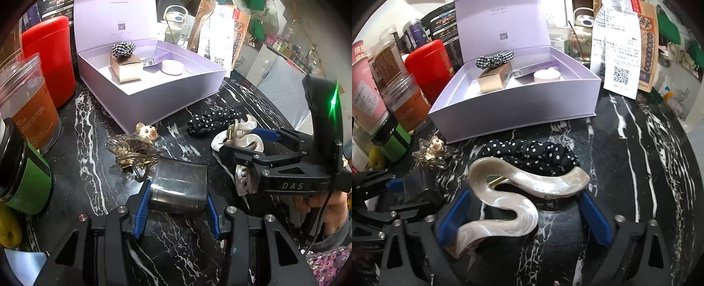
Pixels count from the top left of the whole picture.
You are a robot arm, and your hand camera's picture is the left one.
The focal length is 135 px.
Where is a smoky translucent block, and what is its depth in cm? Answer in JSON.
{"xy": [179, 187], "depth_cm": 9.7}
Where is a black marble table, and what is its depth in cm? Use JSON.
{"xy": [88, 176], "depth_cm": 11.6}
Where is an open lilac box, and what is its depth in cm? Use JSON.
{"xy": [154, 88], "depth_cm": 12.6}
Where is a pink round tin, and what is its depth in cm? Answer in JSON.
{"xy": [172, 67], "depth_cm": 24.4}
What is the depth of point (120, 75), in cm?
19.3
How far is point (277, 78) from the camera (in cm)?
62.2
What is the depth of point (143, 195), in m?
0.091
